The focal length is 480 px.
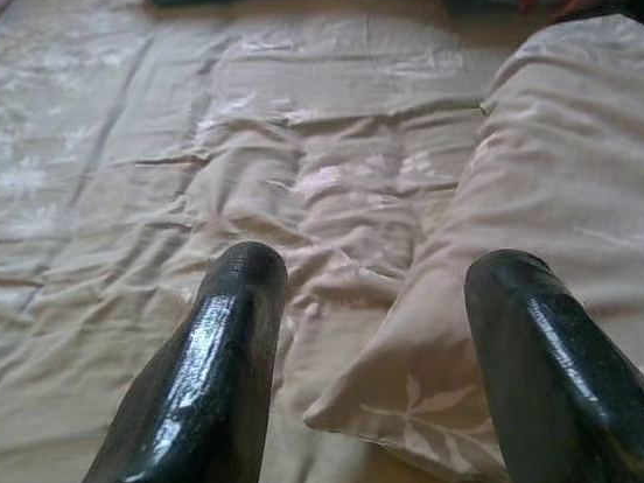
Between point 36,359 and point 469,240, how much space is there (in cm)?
42.3

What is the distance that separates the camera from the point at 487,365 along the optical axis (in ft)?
0.314

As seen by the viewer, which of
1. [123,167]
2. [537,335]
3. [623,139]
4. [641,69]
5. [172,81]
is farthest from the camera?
[172,81]

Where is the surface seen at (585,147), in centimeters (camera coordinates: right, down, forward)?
(26.0, -9.3, 45.2)

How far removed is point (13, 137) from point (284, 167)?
16.89 inches

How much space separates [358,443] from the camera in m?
0.381

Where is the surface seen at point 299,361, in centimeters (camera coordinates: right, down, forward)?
(-2.1, 11.2, 44.2)

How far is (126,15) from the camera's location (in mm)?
980

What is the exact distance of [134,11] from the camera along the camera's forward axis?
0.989 m

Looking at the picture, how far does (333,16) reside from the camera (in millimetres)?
906

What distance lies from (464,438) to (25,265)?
1.667 ft

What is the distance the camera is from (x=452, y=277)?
36.4cm

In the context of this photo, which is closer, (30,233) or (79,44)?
(30,233)

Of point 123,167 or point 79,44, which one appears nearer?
point 123,167

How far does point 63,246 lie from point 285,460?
37.6 cm

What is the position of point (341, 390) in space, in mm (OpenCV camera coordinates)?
(15, 113, 357)

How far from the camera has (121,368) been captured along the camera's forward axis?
45.3cm

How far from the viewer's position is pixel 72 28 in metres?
0.956

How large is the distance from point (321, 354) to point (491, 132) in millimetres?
311

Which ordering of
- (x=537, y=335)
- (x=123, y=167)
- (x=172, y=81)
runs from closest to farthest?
(x=537, y=335), (x=123, y=167), (x=172, y=81)

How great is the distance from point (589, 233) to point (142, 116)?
649 mm

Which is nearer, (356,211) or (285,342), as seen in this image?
(285,342)

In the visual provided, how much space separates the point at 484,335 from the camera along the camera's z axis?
95 millimetres
